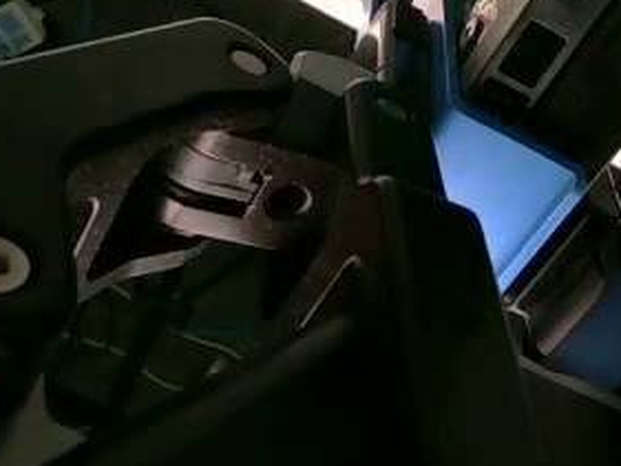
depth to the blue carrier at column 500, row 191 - 13.4 cm
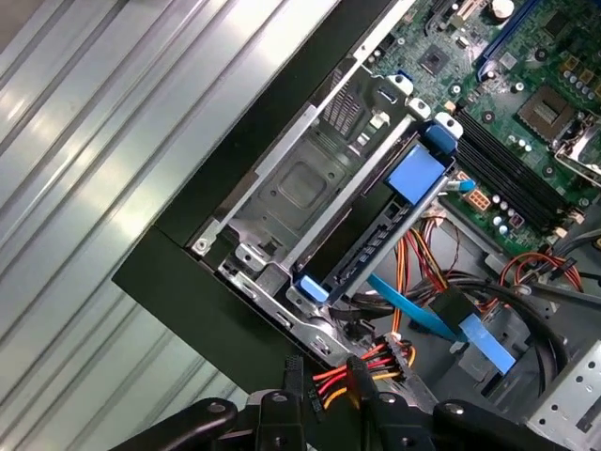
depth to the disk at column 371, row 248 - 20.9 cm
